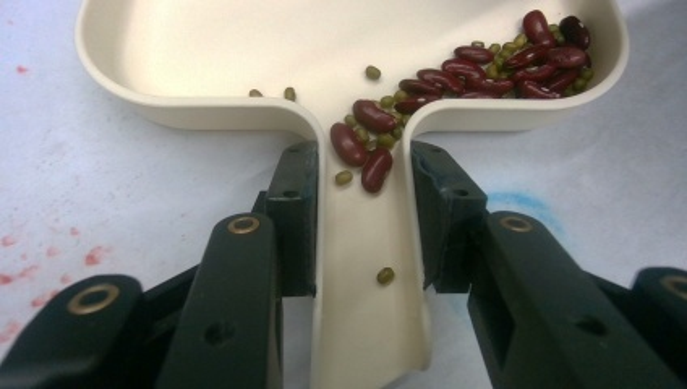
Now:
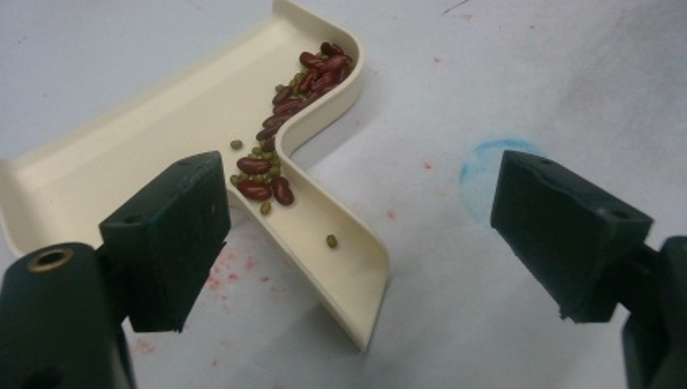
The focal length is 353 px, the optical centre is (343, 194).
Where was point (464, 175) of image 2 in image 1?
hidden
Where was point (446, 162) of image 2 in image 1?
hidden
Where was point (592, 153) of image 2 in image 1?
[616, 233]
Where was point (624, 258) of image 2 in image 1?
on the gripper
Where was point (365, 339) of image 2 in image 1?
out of view
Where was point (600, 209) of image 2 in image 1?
on the gripper
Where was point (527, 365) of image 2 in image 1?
out of view
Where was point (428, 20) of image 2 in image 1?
out of view
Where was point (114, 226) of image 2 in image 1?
on the gripper
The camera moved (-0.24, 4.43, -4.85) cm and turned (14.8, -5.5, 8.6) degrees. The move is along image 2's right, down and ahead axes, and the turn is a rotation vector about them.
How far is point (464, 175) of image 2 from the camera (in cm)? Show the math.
In image 1: hidden, so can't triangulate
Depth ≈ 15.0 cm
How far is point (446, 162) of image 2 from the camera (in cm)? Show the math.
In image 1: hidden, so can't triangulate
Depth ≈ 15.5 cm
